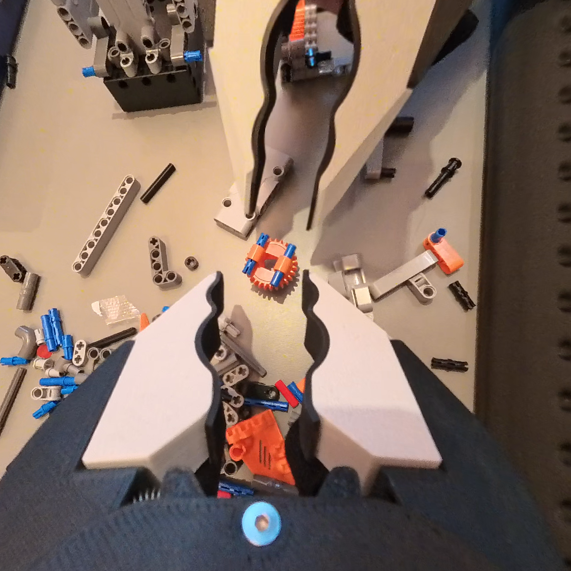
Operator: quick check: the spot at 551,260 or the spot at 281,206 closer to cam?
Robot: Between the spot at 551,260 and the spot at 281,206, the one more in the foreground is the spot at 551,260.
Operator: Kindly provide the distance between the spot at 325,361 and the spot at 551,260. Report lengths in mm.
Robot: The segment joining the spot at 325,361 and the spot at 551,260 has a length of 137 mm.
Operator: What's the camera's distance to the spot at 325,361 (mm)?
Robot: From the viewpoint of this photo, the spot at 325,361 is 85 mm away.
Operator: The spot at 503,373 is how far from the spot at 33,44 (mm)?
Robot: The spot at 33,44 and the spot at 503,373 sit about 393 mm from each other.
Operator: Of the two, the spot at 33,44 and the spot at 409,329, which is closest to the camera?
Robot: Between the spot at 33,44 and the spot at 409,329, the one closer to the camera is the spot at 409,329.
Operator: Can you tell how far the spot at 494,272 is from the camera (mm)?
Robot: The picture puts the spot at 494,272 at a depth of 166 mm.
Operator: Tell me the distance from the viewpoint to the spot at 503,373. Report lengths in mm.
Robot: The camera depth at the spot at 503,373 is 150 mm.
